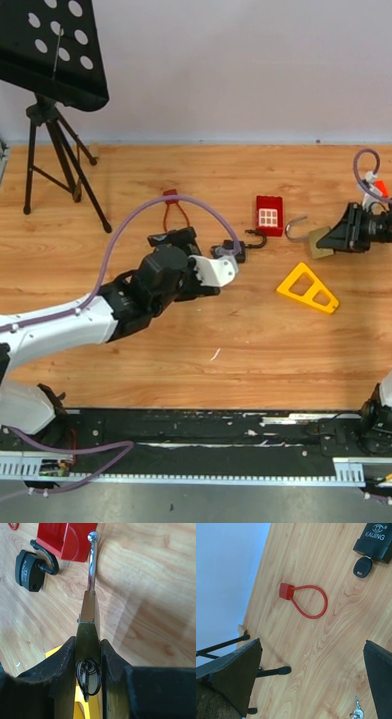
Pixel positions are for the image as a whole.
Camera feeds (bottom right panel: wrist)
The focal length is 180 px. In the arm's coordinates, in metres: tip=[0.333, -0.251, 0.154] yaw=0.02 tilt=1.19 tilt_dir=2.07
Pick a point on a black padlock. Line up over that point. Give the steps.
Black padlock: pixel (379, 541)
Going straight down, the gripper lands at: (387, 641)
Gap right in the picture ≈ 0.008 m (as if seen from straight overhead; perspective puts the point's pixel left of the landing spot)
Gap up in the picture ≈ 0.127 m
Picture right, in the arm's axes = (cos(yaw), sin(yaw)) = (cos(0.02), sin(0.02)) = (1.000, 0.020)
Picture up, in the arm's axes = (-sin(yaw), cos(yaw)) = (-0.020, 1.000)
Move = gap right × picture right + gap up × picture up = 0.008 × (1.000, 0.020) + 0.127 × (-0.020, 1.000) = (0.005, 0.127) m
Goal = tip + move = (0.333, -0.251) + (0.005, 0.127) = (0.338, -0.124) m
Distance to move = √(0.005² + 0.127²) = 0.127 m
Lined up already (within 0.02 m)? 0.127 ≥ 0.02, so no
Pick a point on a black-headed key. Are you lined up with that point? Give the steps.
Black-headed key: pixel (362, 567)
Going straight down, the gripper lands at: (387, 641)
Gap right in the picture ≈ -0.022 m
Gap up in the picture ≈ 0.103 m
Picture right, in the arm's axes = (cos(yaw), sin(yaw)) = (cos(0.02), sin(0.02)) = (1.000, 0.020)
Picture up, in the arm's axes = (-sin(yaw), cos(yaw)) = (-0.020, 1.000)
Move = gap right × picture right + gap up × picture up = -0.022 × (1.000, 0.020) + 0.103 × (-0.020, 1.000) = (-0.024, 0.103) m
Goal = tip + move = (0.333, -0.251) + (-0.024, 0.103) = (0.309, -0.148) m
Distance to move = √((-0.024)² + 0.103²) = 0.106 m
Lined up (within 0.02 m)? 0.106 ≥ 0.02, so no
